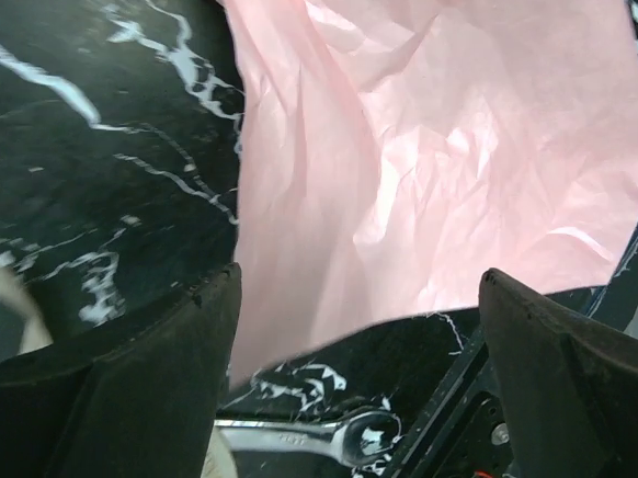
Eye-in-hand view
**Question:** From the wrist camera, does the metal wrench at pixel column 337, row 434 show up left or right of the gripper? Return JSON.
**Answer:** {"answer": "left"}

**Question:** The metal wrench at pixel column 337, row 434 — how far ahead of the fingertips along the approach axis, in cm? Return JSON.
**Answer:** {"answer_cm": 0.7}

